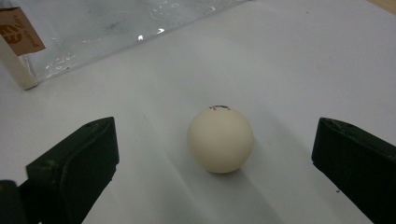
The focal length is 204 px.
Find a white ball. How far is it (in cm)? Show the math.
Pixel: (221, 139)
Edges: (205, 108), (236, 169)
Apparent size = √((236 − 205)² + (169 − 108)²) = 68 px
Actual size ≈ 3.8 cm
Depth = focal length × actual size / apparent size = 204 × 3.8 / 68 = 11.4 cm
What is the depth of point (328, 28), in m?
0.213
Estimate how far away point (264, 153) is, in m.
0.138
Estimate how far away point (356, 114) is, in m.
0.157
